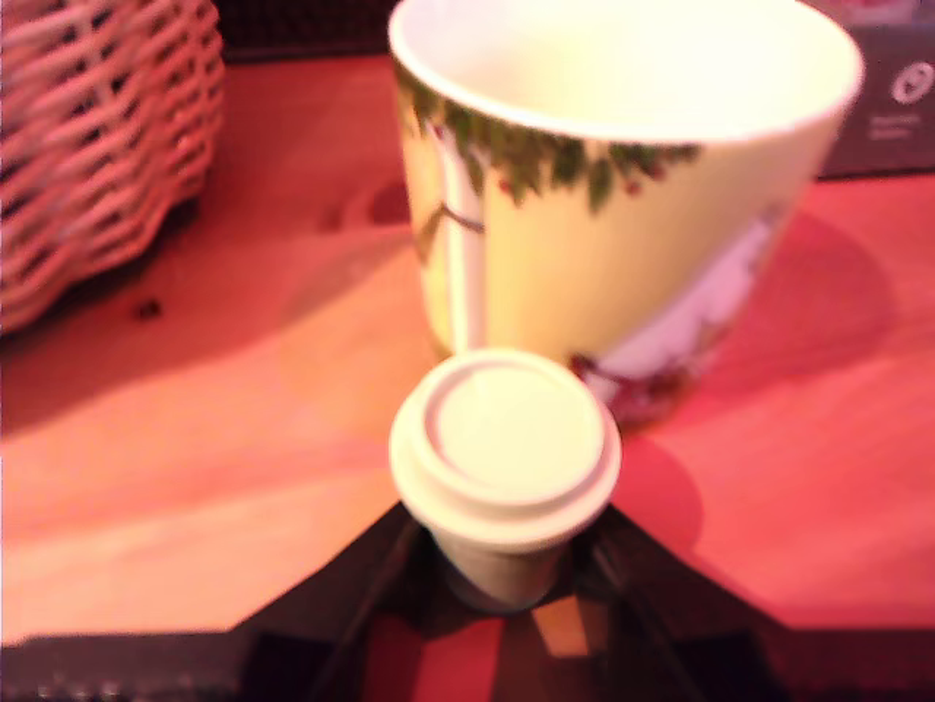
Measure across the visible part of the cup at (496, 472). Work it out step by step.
True span ≈ 3.4 cm
Opposite edges: (401, 408), (582, 530)
Span in pixels = sqrt((582 - 401)^2 + (530 - 408)^2) = 218 px
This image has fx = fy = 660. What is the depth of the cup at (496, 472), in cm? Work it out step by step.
Depth = focal length * true span / span in pixels = 660 * 3.4 / 218 = 10.3 cm
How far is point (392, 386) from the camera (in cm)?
16.2
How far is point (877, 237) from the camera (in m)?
0.210
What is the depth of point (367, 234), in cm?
20.7
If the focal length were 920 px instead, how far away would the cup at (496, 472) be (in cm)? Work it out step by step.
Depth = focal length * true span / span in pixels = 920 * 3.4 / 218 = 14.3 cm
